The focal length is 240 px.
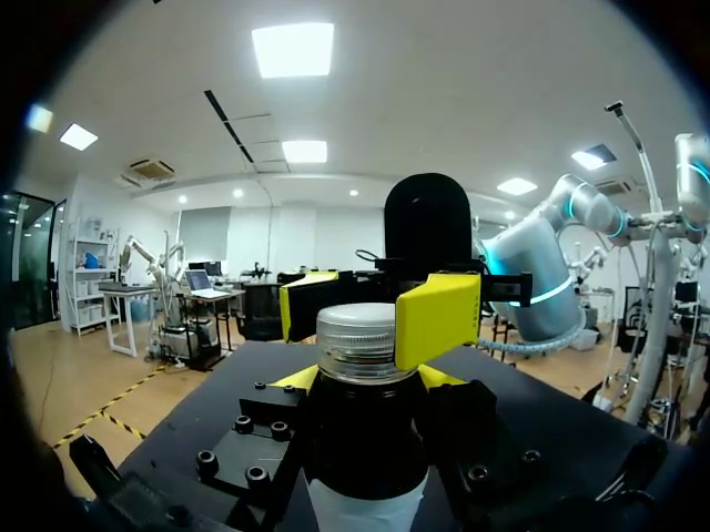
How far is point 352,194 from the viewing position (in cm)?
374.8

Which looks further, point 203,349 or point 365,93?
point 203,349

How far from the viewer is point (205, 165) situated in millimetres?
2360

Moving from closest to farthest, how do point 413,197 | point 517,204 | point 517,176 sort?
point 413,197
point 517,176
point 517,204

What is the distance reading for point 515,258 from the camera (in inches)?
9.70

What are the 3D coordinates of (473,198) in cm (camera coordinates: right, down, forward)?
(196.9, -131.6, 369.7)

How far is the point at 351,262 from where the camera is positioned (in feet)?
13.920

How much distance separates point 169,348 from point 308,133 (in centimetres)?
260.7

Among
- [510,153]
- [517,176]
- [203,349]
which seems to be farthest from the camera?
[517,176]

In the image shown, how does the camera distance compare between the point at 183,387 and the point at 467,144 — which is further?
the point at 467,144

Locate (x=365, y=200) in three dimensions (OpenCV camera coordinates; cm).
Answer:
(6.4, -129.0, 401.6)

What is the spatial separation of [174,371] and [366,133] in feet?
9.879

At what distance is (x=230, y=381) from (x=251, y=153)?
2.750 metres

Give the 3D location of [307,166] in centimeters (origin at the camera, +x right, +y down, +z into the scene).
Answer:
(-72.5, -142.8, 287.5)

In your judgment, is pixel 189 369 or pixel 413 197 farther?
pixel 189 369

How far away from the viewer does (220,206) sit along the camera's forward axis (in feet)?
12.746

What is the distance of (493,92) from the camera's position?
1242mm

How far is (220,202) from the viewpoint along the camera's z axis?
361.3 centimetres

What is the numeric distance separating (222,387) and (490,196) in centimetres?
448.6

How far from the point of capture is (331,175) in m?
3.059

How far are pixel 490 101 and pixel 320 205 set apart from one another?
10.974 ft

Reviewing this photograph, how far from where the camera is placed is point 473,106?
150.0 centimetres

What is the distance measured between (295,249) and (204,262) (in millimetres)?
1908
